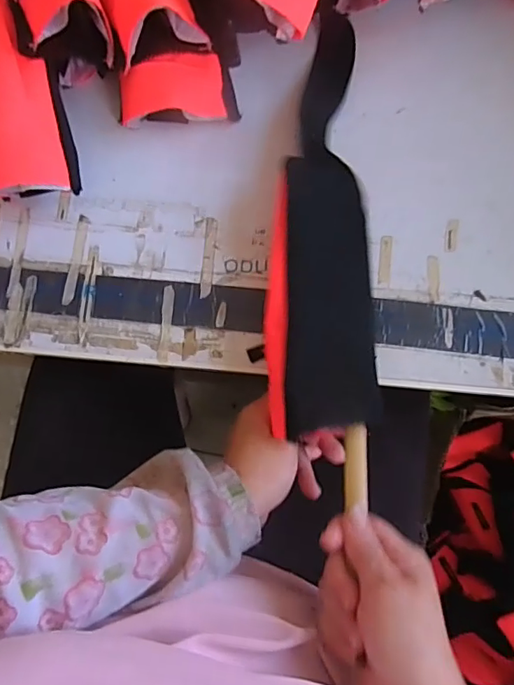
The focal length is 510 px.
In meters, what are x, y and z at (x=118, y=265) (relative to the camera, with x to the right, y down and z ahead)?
(-0.123, -0.069, 0.444)

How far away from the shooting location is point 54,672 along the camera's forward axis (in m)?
0.215

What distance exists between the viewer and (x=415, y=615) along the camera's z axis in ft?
1.032

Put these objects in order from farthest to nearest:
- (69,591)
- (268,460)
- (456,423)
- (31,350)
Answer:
(456,423)
(31,350)
(268,460)
(69,591)

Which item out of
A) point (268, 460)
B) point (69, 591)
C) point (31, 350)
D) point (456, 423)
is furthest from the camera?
point (456, 423)

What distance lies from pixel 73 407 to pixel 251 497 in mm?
254

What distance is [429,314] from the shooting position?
43.5cm

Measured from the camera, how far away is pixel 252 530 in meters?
0.373

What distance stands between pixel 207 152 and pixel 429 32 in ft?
0.728

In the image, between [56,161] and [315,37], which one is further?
[315,37]

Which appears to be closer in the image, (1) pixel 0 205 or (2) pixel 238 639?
(2) pixel 238 639

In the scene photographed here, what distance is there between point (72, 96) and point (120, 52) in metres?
0.085

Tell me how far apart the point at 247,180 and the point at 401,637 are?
0.363 metres

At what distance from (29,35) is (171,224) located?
185mm

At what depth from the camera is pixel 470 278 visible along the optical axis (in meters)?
0.443

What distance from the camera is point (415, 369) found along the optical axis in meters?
0.430

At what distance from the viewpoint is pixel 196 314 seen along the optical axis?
43.7cm

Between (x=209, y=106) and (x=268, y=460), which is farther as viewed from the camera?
(x=209, y=106)

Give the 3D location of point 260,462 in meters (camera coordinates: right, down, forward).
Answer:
(0.002, 0.088, 0.380)

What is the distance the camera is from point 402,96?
45.5 centimetres

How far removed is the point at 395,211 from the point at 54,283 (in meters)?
0.307

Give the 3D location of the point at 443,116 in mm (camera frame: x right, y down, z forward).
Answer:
(163, -199, 452)

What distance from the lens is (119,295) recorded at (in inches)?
17.29
